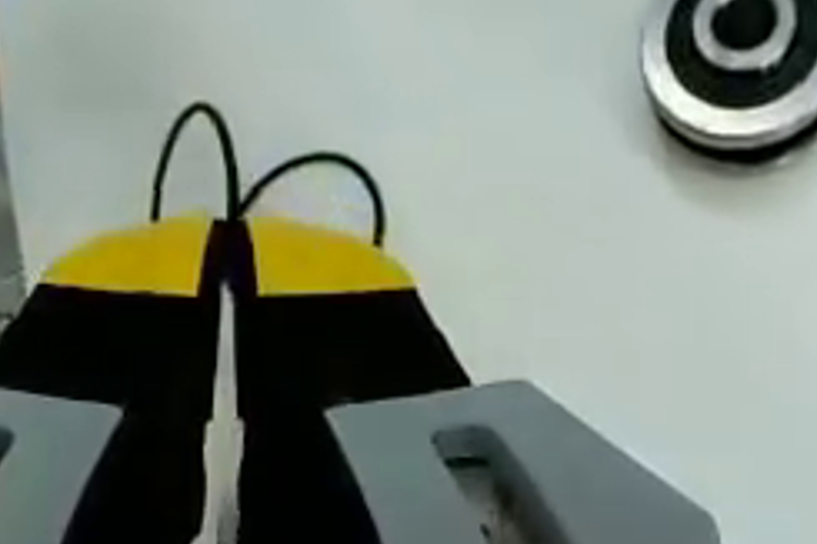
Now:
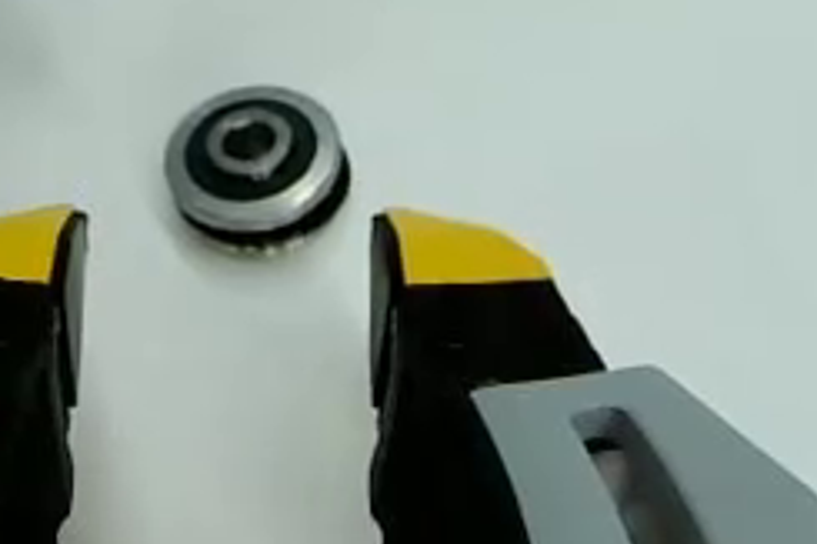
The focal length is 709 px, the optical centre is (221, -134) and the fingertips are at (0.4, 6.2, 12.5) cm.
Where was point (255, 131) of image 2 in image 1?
[747, 6]
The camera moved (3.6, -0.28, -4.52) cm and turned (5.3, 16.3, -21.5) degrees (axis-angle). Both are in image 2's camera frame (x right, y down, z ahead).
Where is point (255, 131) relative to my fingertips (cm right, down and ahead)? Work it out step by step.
Same point in image 1: (747, 6)
Lens distortion: too large to triangulate
Estimated depth ≈ 15.9 cm
Right of the camera ≈ 0.8 cm
Down from the camera ≈ 6.3 cm
Offset = (right, down, depth) - fingertips = (0.8, 6.3, 15.9) - (0.4, 6.2, 12.5) = (0.4, 0.1, 3.4) cm
Would the fingertips close on that exact spot? no
